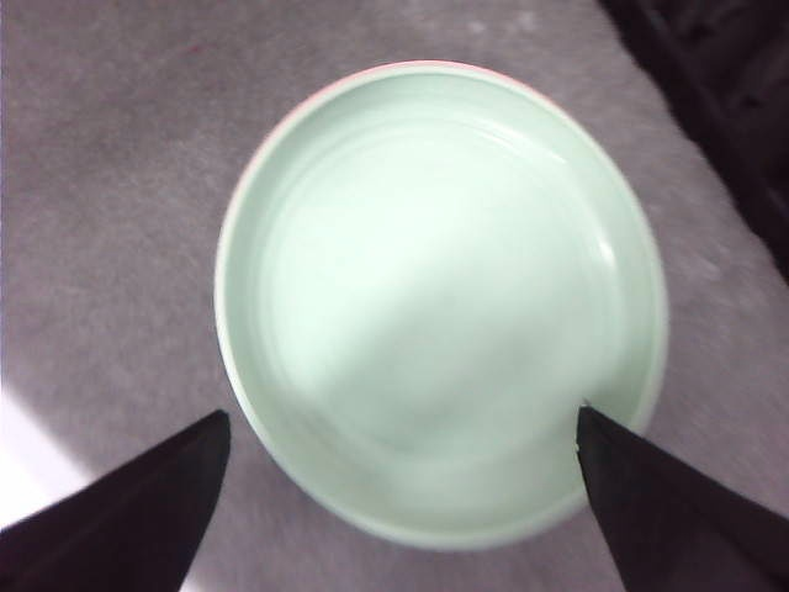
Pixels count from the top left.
[INFO] measured fingertip distance to the green plate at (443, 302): 14.2 cm
